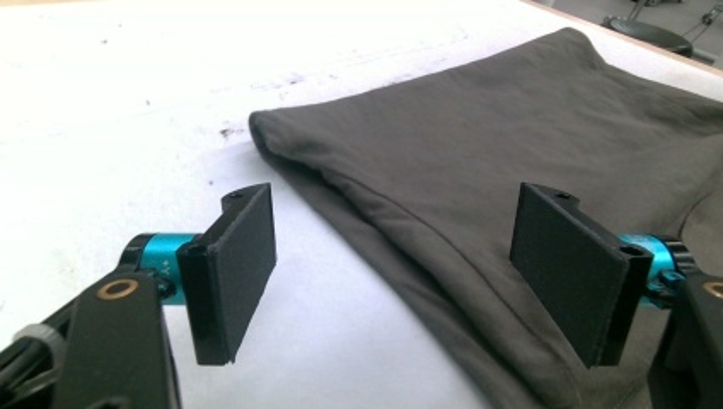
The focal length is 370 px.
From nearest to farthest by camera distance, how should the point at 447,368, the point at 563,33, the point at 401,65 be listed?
the point at 447,368 < the point at 401,65 < the point at 563,33

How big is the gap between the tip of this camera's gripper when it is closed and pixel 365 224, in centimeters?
6.1

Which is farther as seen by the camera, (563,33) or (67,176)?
(563,33)

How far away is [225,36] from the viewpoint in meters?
0.310

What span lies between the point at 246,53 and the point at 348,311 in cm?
23.6

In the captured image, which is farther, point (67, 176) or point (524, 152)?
point (524, 152)

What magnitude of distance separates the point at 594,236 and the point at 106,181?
0.644 ft

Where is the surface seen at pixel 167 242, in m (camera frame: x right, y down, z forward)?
(-0.042, 0.008, 0.080)

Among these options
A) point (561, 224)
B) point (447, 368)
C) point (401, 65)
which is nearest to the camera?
point (561, 224)

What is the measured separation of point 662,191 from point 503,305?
0.136 metres

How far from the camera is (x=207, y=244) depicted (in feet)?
0.238

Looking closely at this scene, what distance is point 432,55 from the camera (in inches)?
13.29

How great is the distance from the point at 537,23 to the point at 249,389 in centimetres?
52.5

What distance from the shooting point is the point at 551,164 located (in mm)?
229

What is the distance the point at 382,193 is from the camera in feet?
0.588

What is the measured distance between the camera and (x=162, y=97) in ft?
0.757

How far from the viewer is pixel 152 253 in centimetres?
7.8

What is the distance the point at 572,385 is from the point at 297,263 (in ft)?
0.355

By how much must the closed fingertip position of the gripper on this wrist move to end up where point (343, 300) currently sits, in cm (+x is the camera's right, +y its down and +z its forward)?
(-1.7, 3.0, 3.1)

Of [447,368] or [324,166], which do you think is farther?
[324,166]

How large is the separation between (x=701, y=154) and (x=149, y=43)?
390 millimetres

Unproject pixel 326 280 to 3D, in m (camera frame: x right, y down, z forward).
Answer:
(-0.014, 0.031, 0.150)

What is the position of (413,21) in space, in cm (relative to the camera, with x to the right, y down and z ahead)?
(5.7, -20.1, 40.4)

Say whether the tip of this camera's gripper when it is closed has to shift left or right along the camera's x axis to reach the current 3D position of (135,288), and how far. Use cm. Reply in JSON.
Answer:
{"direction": "left", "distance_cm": 5.0}

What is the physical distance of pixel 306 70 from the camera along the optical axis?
0.926ft

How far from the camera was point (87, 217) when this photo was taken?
0.517 feet

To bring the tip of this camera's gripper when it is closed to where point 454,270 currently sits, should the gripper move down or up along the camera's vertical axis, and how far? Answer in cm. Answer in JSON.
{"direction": "down", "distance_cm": 1.9}
